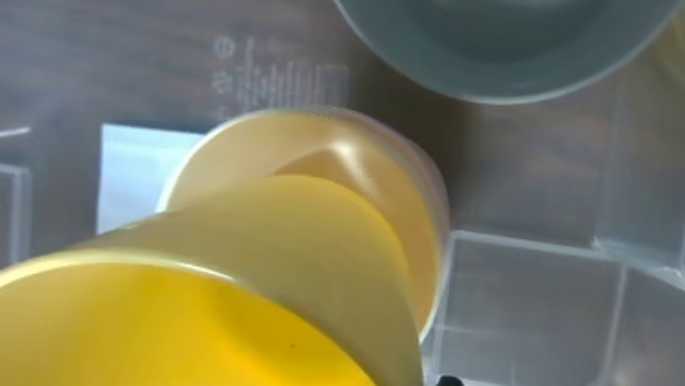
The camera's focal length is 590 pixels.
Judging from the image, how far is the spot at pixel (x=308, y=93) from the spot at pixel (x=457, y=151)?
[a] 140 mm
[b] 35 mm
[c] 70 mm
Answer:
c
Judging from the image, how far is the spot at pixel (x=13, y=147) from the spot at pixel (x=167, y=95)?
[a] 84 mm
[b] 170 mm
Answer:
a
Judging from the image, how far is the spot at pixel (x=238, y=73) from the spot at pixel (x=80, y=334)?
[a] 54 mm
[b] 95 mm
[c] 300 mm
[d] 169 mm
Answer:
d
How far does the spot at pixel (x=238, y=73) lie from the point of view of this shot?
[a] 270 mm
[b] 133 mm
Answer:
a
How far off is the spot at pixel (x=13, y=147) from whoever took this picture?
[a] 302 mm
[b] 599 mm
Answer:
a
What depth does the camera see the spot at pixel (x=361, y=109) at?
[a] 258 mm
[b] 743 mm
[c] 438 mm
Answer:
a
